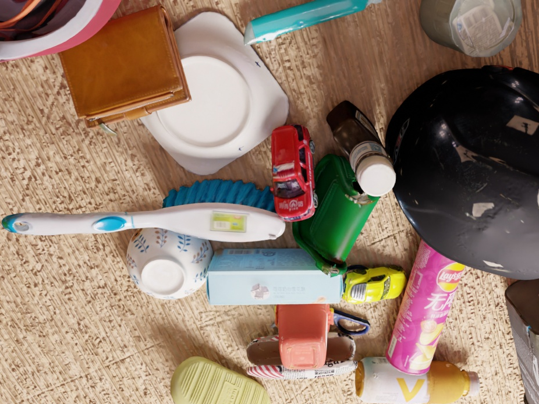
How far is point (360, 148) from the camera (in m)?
0.570
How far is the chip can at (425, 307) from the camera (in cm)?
76.3
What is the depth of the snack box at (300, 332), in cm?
73.1
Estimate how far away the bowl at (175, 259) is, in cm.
70.1
